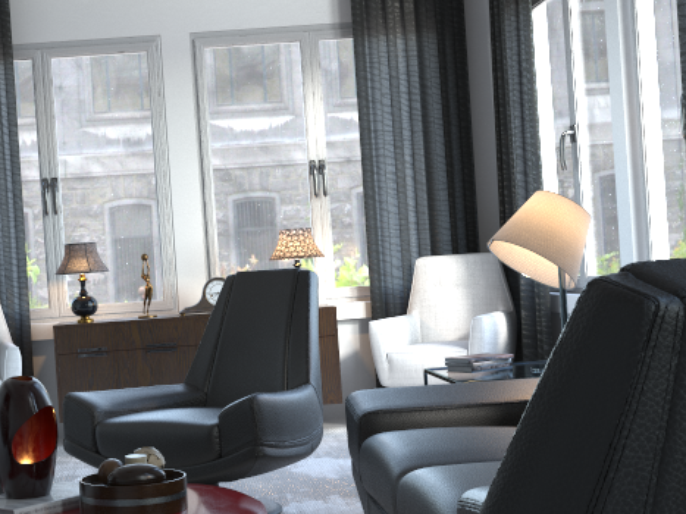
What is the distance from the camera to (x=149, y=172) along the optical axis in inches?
270

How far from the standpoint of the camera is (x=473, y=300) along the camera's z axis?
6.63m

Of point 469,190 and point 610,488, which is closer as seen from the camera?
point 610,488

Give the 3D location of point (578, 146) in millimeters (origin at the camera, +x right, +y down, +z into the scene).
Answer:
(1041, -494, 5999)

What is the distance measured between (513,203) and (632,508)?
18.2 feet

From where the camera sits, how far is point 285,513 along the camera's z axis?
434cm

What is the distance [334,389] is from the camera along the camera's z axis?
644 centimetres

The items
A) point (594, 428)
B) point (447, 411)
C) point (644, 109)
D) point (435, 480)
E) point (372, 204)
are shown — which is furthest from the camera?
point (372, 204)

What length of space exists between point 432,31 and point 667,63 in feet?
6.94

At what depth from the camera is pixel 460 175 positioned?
22.8 ft

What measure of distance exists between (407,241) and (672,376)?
5.73 m

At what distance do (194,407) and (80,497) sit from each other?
167 centimetres

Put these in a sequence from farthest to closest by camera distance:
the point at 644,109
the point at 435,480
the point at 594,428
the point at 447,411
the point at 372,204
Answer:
the point at 372,204 → the point at 644,109 → the point at 447,411 → the point at 435,480 → the point at 594,428

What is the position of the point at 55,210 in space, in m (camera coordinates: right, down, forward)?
(-1.50, -0.24, 6.70)

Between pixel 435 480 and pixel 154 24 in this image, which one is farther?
pixel 154 24

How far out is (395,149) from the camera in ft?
22.4

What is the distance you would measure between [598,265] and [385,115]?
1528 mm

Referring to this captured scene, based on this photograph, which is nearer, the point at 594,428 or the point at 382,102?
the point at 594,428

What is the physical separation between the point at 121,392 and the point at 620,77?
92.2 inches

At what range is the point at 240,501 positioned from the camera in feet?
10.00

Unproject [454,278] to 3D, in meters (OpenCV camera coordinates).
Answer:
(0.56, 0.11, 6.68)

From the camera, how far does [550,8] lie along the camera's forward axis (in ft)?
20.9

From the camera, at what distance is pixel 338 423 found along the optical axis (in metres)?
6.70
